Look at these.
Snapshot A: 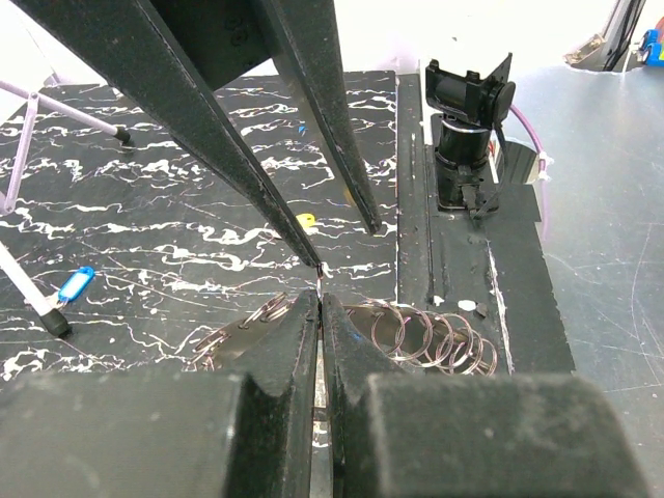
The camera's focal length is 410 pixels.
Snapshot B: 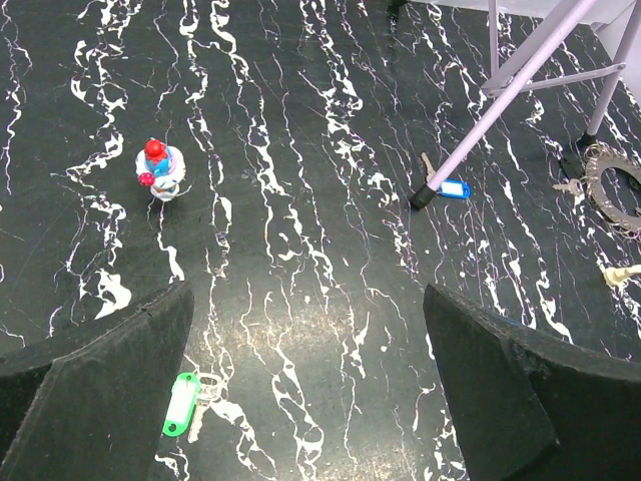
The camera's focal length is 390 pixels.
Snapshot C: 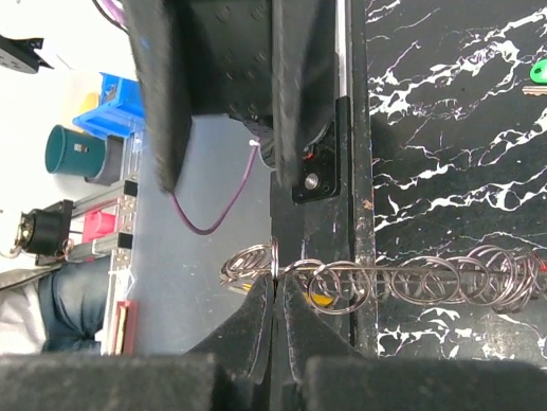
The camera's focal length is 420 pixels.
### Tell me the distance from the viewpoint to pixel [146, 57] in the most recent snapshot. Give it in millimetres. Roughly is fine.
141

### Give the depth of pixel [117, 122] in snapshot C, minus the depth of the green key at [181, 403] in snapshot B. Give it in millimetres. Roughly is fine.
532

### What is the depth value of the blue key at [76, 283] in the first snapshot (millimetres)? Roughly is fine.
465

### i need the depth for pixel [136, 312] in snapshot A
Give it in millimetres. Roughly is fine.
435

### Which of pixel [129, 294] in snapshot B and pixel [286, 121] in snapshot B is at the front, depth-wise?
pixel [129, 294] in snapshot B

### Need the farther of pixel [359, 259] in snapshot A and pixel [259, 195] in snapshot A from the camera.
pixel [359, 259] in snapshot A

